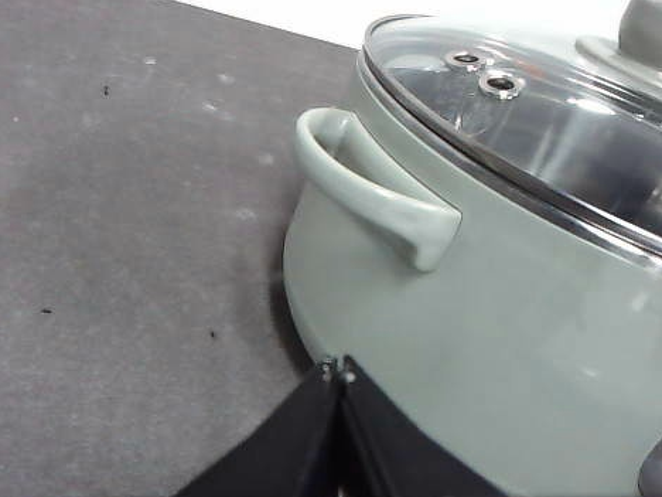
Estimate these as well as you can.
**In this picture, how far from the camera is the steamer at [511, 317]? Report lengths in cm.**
20.7 centimeters

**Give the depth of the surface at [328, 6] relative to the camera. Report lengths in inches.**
30.0 inches

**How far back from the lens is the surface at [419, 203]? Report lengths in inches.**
8.1 inches

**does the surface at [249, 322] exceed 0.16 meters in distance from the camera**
yes

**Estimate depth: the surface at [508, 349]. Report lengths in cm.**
21.1 centimeters

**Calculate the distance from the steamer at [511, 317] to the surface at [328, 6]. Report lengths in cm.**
63.8 centimeters

